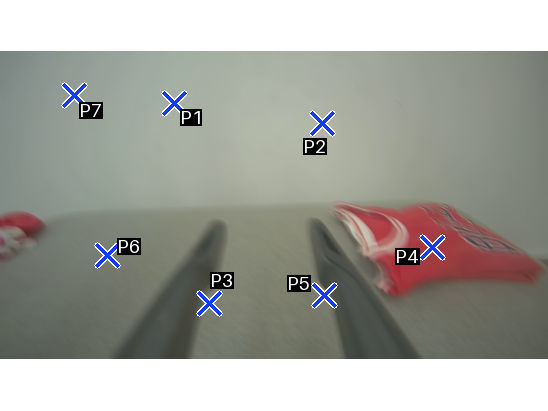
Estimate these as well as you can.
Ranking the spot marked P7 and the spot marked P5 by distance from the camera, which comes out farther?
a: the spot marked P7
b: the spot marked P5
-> a
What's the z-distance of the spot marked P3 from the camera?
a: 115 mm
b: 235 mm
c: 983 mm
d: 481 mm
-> b
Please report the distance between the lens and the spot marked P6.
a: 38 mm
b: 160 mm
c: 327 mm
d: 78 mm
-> c
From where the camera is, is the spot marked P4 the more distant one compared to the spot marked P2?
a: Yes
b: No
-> b
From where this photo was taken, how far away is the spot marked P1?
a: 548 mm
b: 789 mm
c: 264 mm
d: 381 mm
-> a
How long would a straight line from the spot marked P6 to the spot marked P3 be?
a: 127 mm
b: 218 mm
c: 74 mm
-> b
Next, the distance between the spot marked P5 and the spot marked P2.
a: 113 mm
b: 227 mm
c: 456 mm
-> c
